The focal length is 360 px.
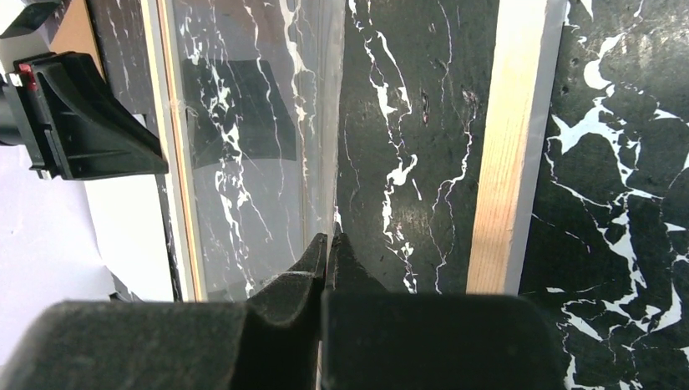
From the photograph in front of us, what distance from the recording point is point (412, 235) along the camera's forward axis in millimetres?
189

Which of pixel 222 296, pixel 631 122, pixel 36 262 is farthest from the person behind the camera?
pixel 36 262

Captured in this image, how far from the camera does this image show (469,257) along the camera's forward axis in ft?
0.552

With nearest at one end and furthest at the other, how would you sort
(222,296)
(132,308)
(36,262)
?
(132,308) → (222,296) → (36,262)

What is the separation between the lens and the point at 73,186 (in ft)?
2.374

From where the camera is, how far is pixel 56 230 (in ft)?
2.312

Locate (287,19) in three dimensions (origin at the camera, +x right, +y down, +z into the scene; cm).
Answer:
(-3.5, -10.7, 22.2)

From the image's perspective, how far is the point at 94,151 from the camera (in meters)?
0.329

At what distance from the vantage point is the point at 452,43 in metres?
0.153

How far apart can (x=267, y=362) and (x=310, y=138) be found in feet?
0.635

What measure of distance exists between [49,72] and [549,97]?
0.351m

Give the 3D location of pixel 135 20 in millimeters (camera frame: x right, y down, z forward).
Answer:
(-221, -185, 385)

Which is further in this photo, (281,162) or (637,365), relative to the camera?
(281,162)

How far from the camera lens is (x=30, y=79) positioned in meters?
0.288

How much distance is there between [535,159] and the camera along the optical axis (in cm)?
13.7

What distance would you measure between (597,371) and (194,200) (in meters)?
0.343

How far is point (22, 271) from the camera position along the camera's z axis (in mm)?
669

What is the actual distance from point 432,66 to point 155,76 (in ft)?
0.932

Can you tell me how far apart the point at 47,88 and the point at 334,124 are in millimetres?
251

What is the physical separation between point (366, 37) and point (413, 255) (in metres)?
0.115

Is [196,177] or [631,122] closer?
[631,122]

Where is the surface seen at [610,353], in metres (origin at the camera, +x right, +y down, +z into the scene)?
(0.101, 0.061, 0.135)

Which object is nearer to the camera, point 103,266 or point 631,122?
point 631,122
